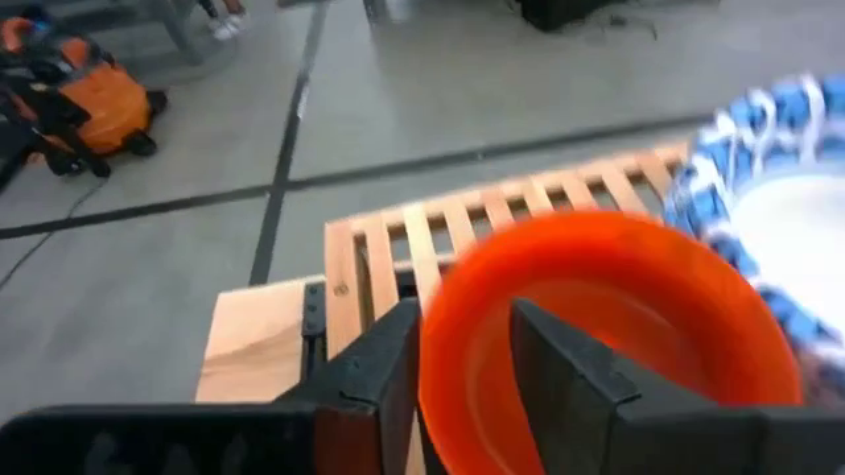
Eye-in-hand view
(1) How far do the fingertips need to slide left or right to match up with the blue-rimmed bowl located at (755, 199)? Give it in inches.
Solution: Estimate: 6.5 in to the right.
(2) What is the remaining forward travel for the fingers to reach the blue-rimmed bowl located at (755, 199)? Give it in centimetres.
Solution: 12.3 cm in the pointing direction.
